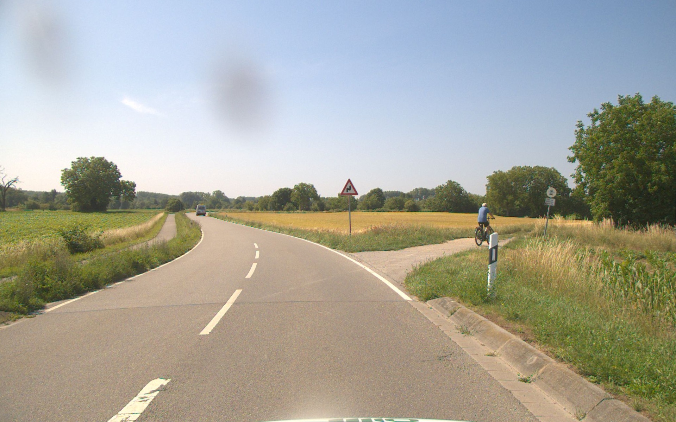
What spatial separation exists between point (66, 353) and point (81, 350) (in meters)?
0.16

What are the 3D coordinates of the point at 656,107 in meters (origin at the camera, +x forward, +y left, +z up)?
(45.61, -25.13, 7.64)

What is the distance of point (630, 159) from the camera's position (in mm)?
43375

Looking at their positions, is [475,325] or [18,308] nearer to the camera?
[475,325]

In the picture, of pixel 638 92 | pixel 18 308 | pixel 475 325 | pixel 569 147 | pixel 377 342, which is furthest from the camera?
pixel 569 147

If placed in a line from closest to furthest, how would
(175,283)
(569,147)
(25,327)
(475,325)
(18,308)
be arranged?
(475,325)
(25,327)
(18,308)
(175,283)
(569,147)

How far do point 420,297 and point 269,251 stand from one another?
521 inches

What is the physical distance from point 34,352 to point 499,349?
17.3 feet

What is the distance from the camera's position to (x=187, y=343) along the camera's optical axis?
6683 mm

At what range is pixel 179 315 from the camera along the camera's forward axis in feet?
28.3

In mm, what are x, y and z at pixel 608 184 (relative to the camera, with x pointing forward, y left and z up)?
(43291, -20206, 1694)

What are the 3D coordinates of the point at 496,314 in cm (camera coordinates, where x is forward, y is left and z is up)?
(749, -202, -134)

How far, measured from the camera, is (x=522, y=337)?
625 centimetres

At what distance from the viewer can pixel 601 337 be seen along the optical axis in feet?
19.2

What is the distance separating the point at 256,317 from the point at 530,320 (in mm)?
3720

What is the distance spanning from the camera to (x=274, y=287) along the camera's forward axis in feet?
38.0

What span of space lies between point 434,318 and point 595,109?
43543 millimetres

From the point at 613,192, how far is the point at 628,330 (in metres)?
41.1

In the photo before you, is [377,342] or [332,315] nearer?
[377,342]

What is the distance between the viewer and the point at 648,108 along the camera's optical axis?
44418mm

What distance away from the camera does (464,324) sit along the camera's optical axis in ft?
24.8

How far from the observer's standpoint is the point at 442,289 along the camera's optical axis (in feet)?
32.6
